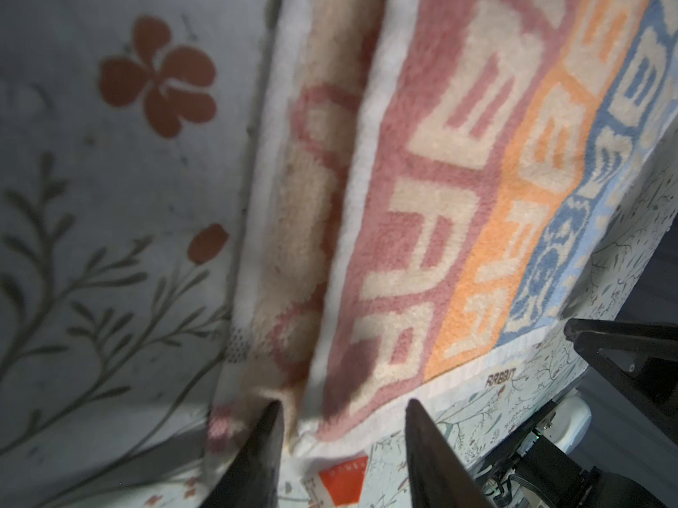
What depth would a depth sensor at the camera report for the towel located at (442,197) in m? Tell me briefly.
I'd estimate 0.088 meters.
Is pixel (553,246) farther from the camera than pixel (432,63)? True or false?
True.
Give me the depth of pixel (561,222). Give it in m. Tell me briefly.
That's 0.138 meters.
I'd like to know which is nearer the camera: pixel (561,361) or pixel (582,388). Tell me briefly.
I'd say pixel (561,361).
Please report the distance between the lens and pixel (231,447). Give it in m. Tell me briefly.
Estimated at 0.090 meters.
